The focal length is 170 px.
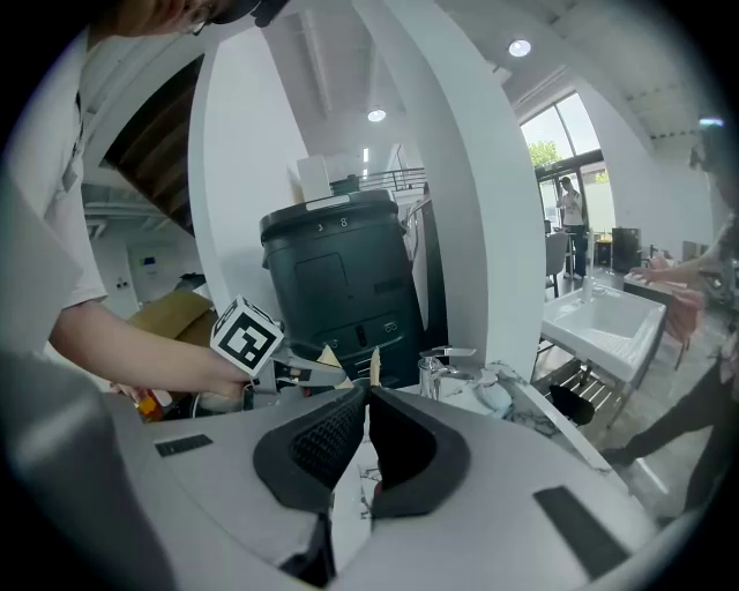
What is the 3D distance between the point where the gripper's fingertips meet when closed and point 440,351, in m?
0.25

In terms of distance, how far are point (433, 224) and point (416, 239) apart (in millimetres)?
216

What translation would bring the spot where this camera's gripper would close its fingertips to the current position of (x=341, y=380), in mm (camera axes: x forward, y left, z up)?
(155, 39, -79)

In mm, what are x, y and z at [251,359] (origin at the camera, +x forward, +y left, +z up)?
(181, 144, -75)

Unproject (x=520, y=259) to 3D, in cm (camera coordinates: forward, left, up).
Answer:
(33.4, -35.7, 9.3)

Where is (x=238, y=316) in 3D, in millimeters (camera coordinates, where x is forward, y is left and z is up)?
(174, 153, -22)

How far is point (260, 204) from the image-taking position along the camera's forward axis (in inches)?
33.51

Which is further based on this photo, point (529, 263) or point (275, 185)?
point (275, 185)

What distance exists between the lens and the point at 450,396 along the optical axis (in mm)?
374

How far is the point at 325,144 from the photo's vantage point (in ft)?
13.64

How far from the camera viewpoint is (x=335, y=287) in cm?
59.2

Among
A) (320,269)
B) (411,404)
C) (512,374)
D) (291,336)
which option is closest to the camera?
(411,404)

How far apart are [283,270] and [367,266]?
295 millimetres

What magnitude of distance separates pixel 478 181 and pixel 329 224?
0.45 metres

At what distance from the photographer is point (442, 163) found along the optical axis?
37.7 centimetres

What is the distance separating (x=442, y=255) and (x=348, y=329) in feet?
1.40

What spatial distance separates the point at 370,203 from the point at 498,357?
595 millimetres

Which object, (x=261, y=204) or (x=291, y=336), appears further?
(x=261, y=204)

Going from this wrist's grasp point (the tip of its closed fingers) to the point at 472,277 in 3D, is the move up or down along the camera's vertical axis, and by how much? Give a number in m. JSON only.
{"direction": "up", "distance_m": 0.105}

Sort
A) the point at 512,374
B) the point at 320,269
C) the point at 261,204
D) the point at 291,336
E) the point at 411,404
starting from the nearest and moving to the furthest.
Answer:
the point at 411,404, the point at 512,374, the point at 320,269, the point at 291,336, the point at 261,204

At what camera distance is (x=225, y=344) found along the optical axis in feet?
0.55

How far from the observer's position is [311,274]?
0.57 metres

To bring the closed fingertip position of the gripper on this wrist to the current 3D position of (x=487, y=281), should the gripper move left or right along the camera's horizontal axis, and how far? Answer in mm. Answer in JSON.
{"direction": "right", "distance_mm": 272}

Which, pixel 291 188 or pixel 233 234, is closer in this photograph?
pixel 233 234

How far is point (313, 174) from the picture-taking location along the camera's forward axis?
142.5cm

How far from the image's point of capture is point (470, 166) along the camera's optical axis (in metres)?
0.28

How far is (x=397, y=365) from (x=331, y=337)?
12.16 inches
